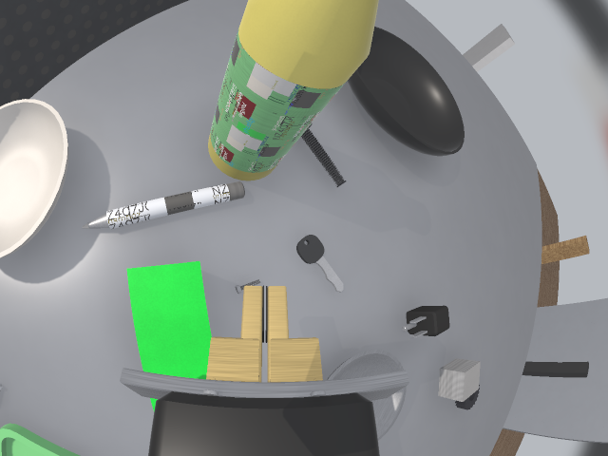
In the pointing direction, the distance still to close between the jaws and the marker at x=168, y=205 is 63 millimeters.
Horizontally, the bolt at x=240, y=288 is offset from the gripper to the left.
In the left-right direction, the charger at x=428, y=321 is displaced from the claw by 136 millimeters right.
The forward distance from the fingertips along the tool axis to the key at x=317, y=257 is 63 millimeters.
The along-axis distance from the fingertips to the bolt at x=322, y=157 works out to 125 millimeters.
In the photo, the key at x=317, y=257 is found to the right of the gripper.
